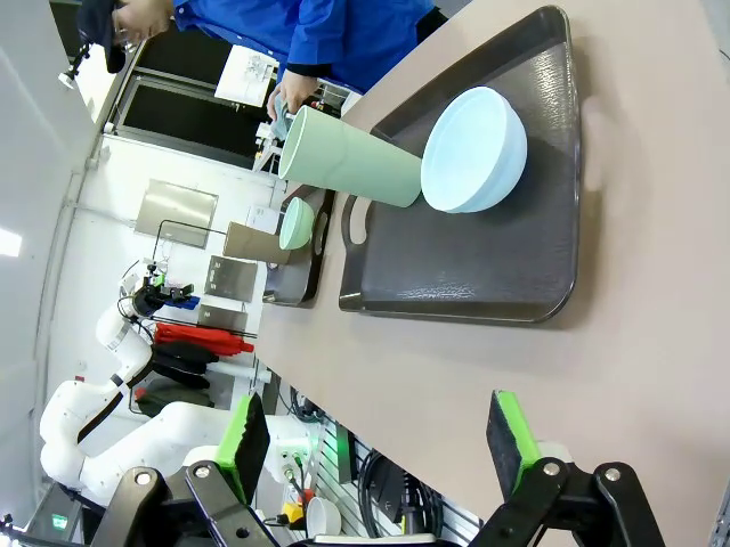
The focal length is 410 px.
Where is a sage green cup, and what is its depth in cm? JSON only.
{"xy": [327, 154], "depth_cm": 41.8}
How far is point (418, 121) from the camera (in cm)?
53.1
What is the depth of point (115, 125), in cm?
375.5
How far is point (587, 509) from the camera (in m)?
0.085
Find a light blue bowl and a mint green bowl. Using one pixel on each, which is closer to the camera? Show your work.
Light blue bowl: at (475, 154), depth ≈ 31.9 cm
Mint green bowl: at (294, 234), depth ≈ 80.4 cm
Depths: 31.9 < 80.4
Closer to the camera: light blue bowl
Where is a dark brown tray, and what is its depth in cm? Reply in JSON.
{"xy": [497, 264], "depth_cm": 34.2}
